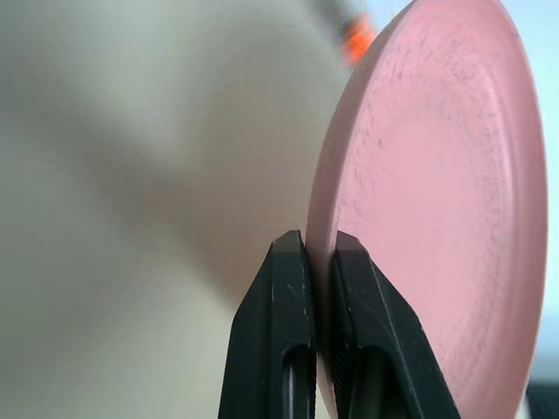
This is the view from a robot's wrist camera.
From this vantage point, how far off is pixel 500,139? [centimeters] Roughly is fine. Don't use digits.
Twenty centimetres
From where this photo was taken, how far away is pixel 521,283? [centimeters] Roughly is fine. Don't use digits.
Twenty centimetres
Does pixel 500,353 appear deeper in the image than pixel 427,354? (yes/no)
Yes
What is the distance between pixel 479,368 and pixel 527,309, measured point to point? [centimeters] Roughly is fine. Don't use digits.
Five centimetres
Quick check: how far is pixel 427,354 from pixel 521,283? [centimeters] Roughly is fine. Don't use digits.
Nineteen centimetres
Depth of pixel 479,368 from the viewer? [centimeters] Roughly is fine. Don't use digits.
Eighteen centimetres
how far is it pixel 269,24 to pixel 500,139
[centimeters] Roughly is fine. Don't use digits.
Sixteen centimetres
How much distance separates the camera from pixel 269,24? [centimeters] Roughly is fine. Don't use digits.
Twenty-three centimetres
